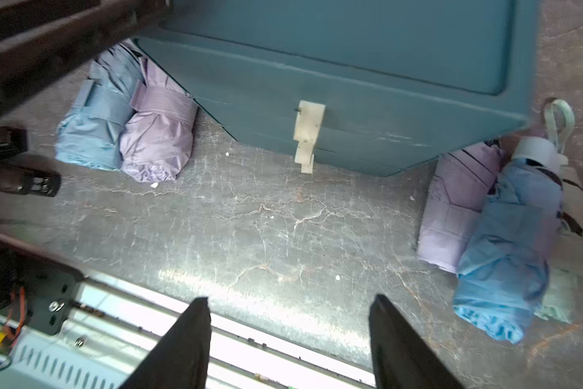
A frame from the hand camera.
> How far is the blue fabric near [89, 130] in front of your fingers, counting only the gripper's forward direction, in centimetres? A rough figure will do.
20
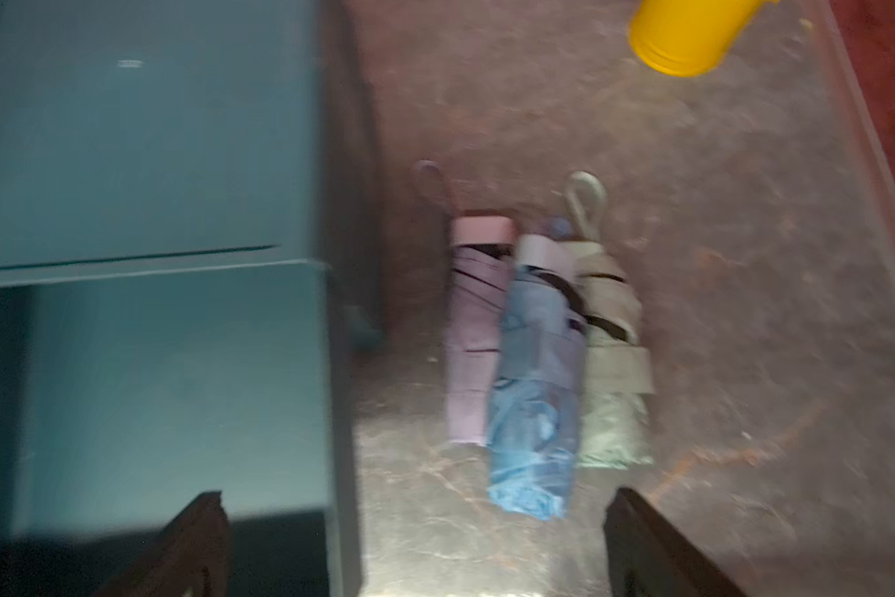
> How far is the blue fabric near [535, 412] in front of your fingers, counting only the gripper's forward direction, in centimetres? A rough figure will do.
15
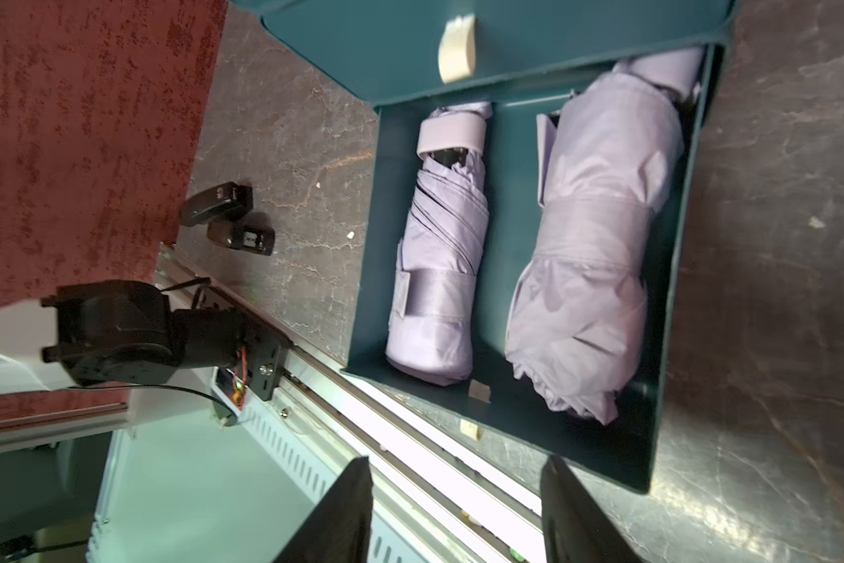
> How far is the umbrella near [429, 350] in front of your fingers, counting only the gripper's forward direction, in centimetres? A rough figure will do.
11
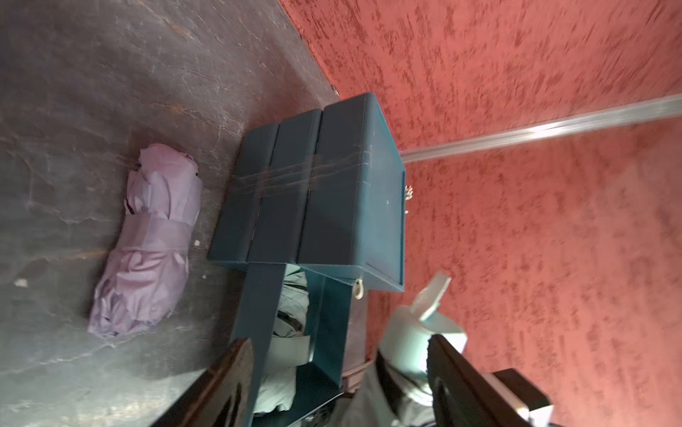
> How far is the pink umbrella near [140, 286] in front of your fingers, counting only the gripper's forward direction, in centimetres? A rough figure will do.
9
